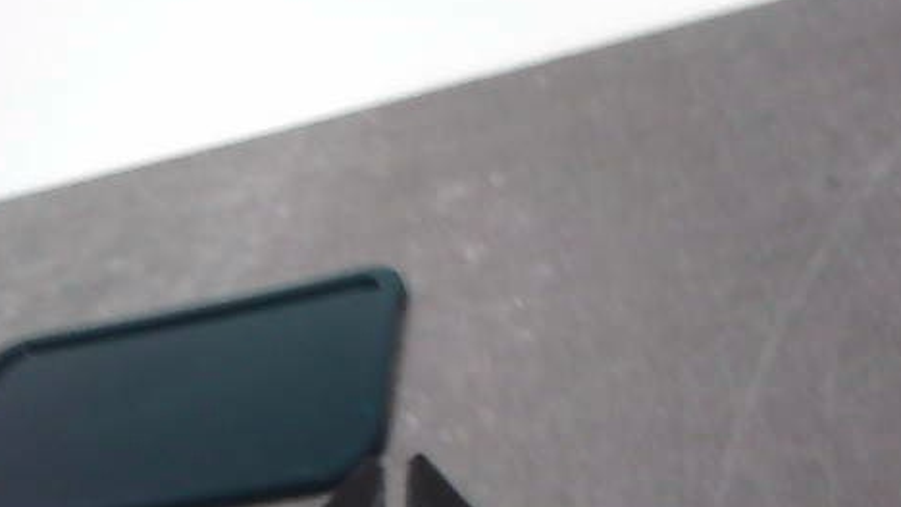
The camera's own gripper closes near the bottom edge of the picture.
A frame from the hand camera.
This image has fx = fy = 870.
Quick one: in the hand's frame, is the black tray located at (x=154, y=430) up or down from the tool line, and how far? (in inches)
Move 6.1 inches down.
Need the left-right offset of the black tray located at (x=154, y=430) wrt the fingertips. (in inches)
Best guess: 4.6 inches left.
